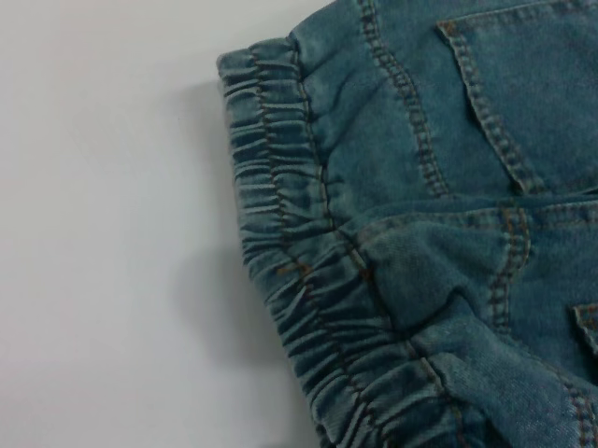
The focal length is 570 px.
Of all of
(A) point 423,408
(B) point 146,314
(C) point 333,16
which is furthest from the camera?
(C) point 333,16

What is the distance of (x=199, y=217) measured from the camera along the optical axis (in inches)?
11.06

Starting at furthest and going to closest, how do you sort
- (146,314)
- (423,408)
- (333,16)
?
(333,16)
(146,314)
(423,408)

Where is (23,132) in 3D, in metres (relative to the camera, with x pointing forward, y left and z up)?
(0.301, 0.141, 0.050)

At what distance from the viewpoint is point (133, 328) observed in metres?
0.256

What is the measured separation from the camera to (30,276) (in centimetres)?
26.6

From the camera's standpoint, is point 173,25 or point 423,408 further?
point 173,25

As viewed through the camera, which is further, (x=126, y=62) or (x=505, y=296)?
(x=126, y=62)

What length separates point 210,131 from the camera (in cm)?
30.3

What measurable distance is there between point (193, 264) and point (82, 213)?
0.062 metres

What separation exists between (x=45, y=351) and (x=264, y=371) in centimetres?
9.6

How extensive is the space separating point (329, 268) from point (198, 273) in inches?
2.45

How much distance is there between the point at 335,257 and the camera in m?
0.258

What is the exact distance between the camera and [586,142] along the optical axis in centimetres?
30.1

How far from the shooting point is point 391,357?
23.7 cm

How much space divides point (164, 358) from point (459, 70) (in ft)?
0.701

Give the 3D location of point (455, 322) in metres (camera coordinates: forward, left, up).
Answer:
(0.239, -0.068, -0.040)

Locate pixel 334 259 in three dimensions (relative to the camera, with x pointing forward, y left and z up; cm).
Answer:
(25.7, -1.9, -1.5)

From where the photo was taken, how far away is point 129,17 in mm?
337

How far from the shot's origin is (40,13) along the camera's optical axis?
0.337m

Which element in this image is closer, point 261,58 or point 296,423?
point 296,423

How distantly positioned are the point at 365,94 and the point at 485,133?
2.58 inches

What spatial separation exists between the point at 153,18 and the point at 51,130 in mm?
92
